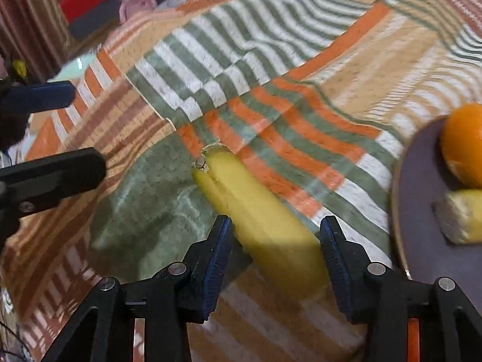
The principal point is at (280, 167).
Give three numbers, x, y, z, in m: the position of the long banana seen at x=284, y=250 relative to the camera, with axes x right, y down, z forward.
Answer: (0.005, 0.043, 0.116)
